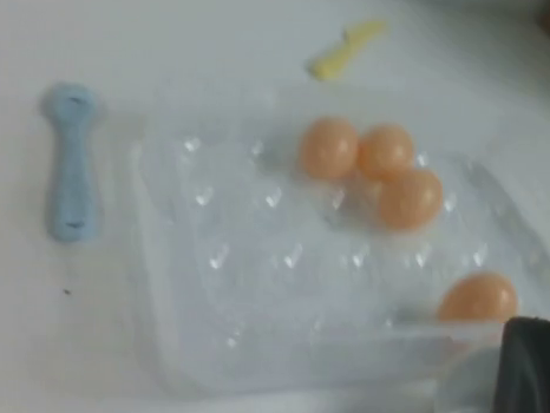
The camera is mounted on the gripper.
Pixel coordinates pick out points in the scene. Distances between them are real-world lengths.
Give an estimate of the distance between the spot at pixel (181, 176) and the spot at pixel (43, 51). Answer in a sentence.
Answer: Measured point to point, the spot at pixel (181, 176) and the spot at pixel (43, 51) are 16.0 centimeters apart.
Work out how far the spot at pixel (233, 334) is from the camera's viewpoint. Answer in a sentence.
Answer: The camera is separated from the spot at pixel (233, 334) by 39.4 centimeters.
Need depth of the spot at pixel (295, 238) from the camera. Answer in a sentence.
Answer: The camera is separated from the spot at pixel (295, 238) by 45.4 centimeters.
Is the gap between the camera and the spot at pixel (508, 54) smaller than 60 centimeters?
Answer: no
Looking at this photo, what's the depth of the spot at pixel (19, 25)? Answer in a sentence.
Answer: From the lens, the spot at pixel (19, 25) is about 56.2 centimeters away.
How far does the camera sit from the spot at pixel (155, 66)? Answer in a sentence.
Answer: Seen from the camera, the spot at pixel (155, 66) lies at a depth of 57.1 centimeters.
How far would I have to move to get from the spot at pixel (155, 66) to the spot at pixel (295, 238) in a straight line? Answer in a sentence.
Answer: The spot at pixel (155, 66) and the spot at pixel (295, 238) sit about 20.5 centimeters from each other.
Are the camera and the spot at pixel (181, 176) separated by more than 60 centimeters?
Answer: no
